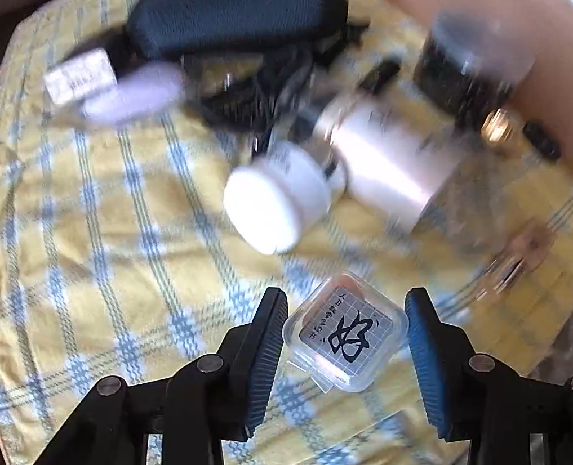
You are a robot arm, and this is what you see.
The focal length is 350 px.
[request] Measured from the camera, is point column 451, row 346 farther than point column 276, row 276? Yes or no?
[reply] no
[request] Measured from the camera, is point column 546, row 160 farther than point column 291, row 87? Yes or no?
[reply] yes
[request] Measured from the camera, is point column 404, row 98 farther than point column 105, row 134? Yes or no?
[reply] yes
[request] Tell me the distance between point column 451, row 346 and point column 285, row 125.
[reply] 128 mm
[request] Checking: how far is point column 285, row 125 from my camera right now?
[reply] 169 mm
